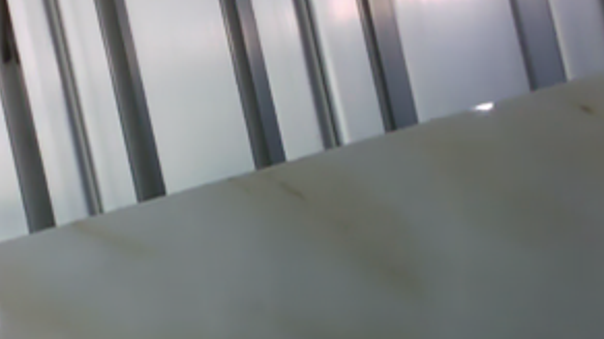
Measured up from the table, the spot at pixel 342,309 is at 0.0 inches.
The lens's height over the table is 10.4 inches.
